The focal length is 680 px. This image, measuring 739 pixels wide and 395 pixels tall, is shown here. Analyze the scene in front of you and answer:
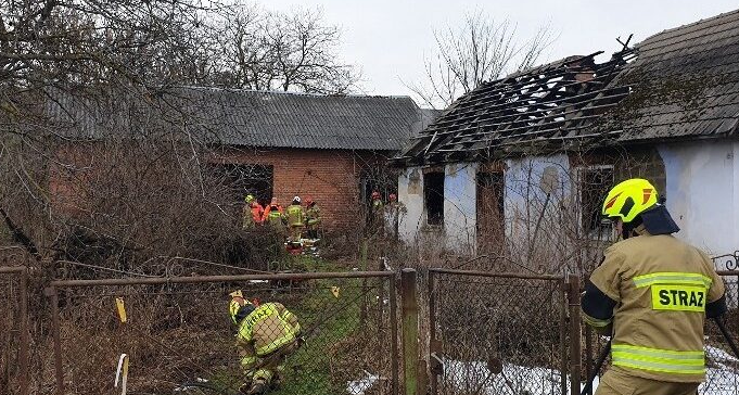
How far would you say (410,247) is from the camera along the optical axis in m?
12.1

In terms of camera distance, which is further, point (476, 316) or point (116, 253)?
point (116, 253)

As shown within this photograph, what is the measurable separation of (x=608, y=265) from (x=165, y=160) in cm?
690

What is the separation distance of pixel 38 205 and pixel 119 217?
95 cm

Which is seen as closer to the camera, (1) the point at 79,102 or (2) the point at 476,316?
(2) the point at 476,316

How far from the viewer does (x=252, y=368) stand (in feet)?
18.8

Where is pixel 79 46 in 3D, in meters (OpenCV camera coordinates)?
(-3.23, -1.69, 7.57)

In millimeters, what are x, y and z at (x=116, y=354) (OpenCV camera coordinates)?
(-1805, 1119, 4843)

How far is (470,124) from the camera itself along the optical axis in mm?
14879

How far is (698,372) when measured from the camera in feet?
11.1

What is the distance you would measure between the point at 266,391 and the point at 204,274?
3.42 metres

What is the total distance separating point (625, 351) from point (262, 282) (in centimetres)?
456

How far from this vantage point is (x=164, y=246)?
28.2 ft

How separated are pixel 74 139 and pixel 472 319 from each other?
5.02 metres

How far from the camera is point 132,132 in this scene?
838cm

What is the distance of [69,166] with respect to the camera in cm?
702

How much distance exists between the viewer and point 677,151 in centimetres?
971

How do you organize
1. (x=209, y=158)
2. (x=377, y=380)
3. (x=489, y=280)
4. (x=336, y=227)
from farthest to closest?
(x=336, y=227), (x=209, y=158), (x=489, y=280), (x=377, y=380)

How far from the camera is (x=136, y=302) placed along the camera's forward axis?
604 cm

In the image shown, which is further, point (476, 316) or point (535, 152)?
point (535, 152)

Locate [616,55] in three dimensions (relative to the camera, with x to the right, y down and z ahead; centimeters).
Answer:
(496, -284, 1358)

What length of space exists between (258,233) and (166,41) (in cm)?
417

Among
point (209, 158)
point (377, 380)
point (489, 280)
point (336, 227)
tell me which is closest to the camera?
point (377, 380)
